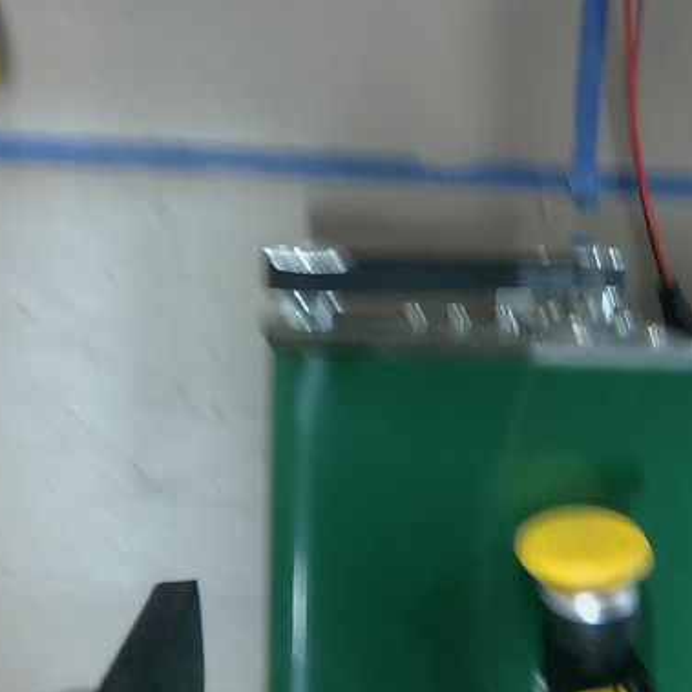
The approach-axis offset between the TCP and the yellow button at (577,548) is 10.4 cm.
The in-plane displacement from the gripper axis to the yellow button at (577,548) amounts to 4.7 cm right and 3.5 cm down.
